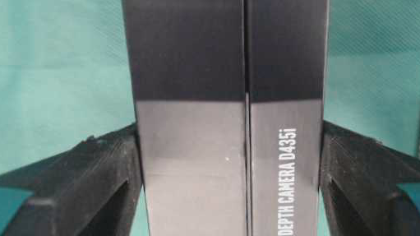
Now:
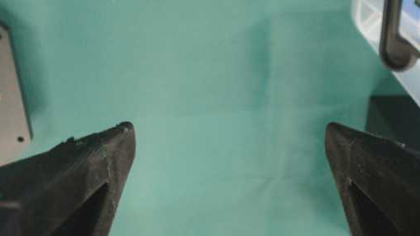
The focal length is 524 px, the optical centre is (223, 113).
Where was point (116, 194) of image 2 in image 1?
on the gripper
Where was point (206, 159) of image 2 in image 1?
out of view
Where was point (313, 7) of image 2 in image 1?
out of view
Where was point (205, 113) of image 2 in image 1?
out of view
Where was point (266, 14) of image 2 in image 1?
out of view
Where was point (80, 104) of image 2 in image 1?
out of view
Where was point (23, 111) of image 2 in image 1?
out of view
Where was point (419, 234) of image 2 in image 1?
on the gripper
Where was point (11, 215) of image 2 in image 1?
on the gripper
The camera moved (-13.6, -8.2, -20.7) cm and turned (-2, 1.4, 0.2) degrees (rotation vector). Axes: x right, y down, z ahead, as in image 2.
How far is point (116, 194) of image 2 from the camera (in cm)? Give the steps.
Match in image 1: it moves with the camera, so can't triangulate
Depth ≈ 14.9 cm
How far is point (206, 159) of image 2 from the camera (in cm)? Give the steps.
Match in image 1: out of view, so can't triangulate
Depth ≈ 42.3 cm
